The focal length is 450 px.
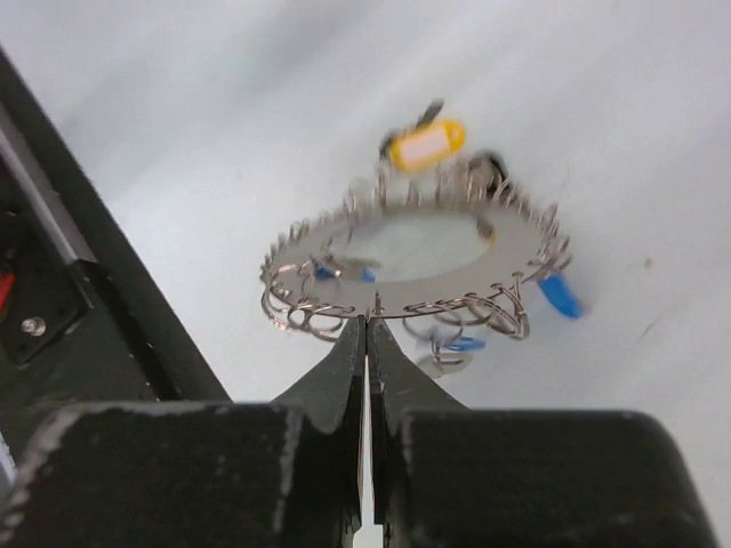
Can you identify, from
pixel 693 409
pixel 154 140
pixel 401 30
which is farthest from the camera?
pixel 154 140

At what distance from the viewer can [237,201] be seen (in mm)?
317

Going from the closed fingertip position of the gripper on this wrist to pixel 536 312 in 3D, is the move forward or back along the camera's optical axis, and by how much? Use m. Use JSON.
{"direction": "forward", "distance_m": 0.111}

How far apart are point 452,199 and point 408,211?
29mm

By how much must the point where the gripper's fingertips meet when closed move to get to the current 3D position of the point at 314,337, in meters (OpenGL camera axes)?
(-0.035, -0.022, -0.137)

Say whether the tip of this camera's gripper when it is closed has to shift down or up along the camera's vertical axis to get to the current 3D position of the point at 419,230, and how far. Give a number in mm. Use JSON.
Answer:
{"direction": "up", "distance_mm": 46}

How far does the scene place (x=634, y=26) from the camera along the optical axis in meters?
0.275

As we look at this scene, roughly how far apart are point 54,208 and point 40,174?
40 millimetres

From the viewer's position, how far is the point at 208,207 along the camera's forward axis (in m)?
0.321

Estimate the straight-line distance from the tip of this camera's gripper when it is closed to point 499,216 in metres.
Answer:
0.152

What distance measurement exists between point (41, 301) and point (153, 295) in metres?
0.088

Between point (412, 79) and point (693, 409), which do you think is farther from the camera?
point (412, 79)

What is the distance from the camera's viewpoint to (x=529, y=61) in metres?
0.287

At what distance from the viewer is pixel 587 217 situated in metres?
0.263

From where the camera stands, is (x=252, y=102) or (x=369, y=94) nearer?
(x=369, y=94)

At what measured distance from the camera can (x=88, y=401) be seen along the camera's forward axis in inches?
12.33

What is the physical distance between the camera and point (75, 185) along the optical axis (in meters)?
0.358

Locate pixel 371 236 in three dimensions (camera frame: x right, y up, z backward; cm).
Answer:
(0.1, 2.5, -28.9)

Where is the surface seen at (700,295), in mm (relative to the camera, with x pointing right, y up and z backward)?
(182, -10, -244)

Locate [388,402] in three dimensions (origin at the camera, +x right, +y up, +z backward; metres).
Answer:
(0.003, -0.022, -0.079)

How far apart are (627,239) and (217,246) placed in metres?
0.263

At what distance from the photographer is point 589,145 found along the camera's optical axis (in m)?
0.270

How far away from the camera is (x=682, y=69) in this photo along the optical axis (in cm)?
26.5

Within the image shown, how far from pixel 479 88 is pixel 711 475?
0.257 m

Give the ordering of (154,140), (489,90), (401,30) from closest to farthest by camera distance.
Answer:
(489,90), (401,30), (154,140)

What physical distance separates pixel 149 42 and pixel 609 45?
34.5cm
